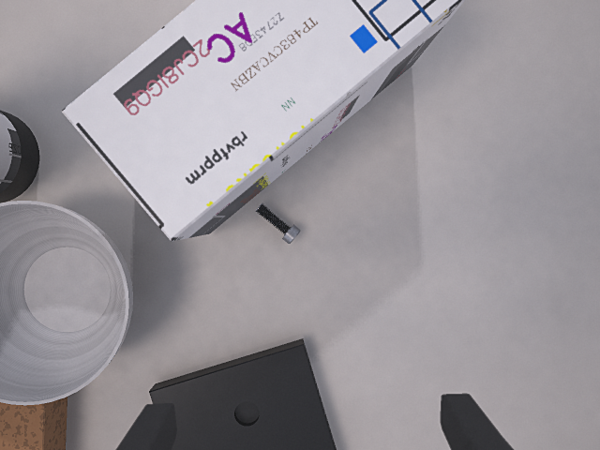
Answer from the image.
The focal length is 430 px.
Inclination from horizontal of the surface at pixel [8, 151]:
90°
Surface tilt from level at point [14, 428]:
0°
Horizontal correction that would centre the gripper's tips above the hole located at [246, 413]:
5.3 centimetres
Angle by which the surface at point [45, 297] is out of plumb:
90°
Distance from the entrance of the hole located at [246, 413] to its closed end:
0.3 centimetres
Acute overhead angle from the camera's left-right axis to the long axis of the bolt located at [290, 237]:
40°
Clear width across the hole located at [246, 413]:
1.2 centimetres
